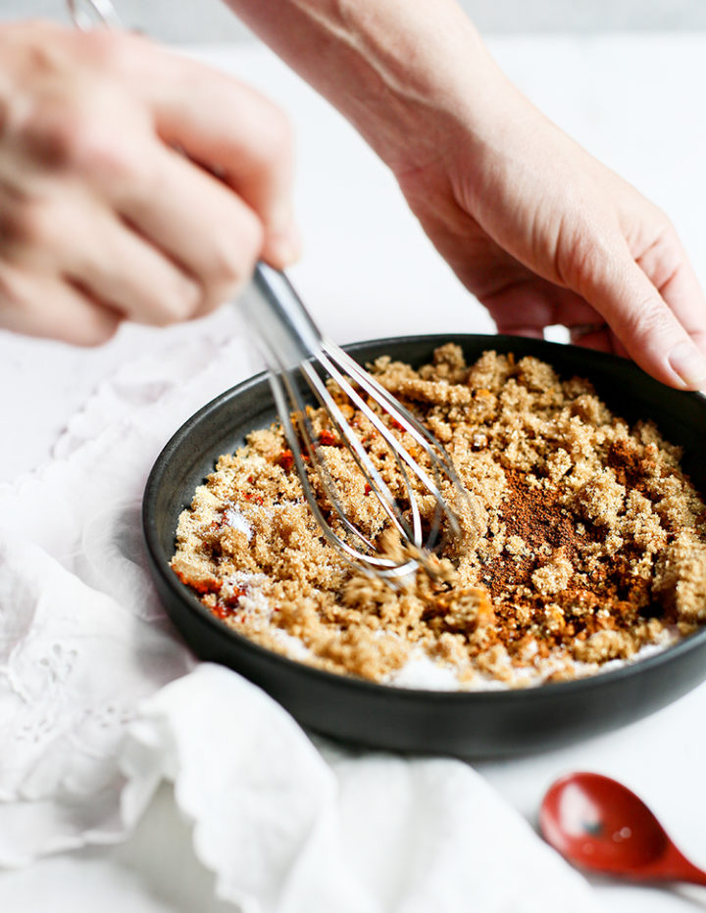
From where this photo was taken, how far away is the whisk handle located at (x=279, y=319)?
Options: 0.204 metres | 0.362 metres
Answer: 0.362 metres
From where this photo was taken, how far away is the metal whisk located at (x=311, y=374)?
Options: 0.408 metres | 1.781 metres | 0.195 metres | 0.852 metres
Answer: 0.408 metres
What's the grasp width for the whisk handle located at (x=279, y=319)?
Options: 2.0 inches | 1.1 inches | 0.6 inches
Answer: 0.6 inches
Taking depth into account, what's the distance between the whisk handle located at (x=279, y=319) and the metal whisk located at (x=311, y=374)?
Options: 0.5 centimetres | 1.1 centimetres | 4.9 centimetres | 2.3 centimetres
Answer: 4.9 centimetres
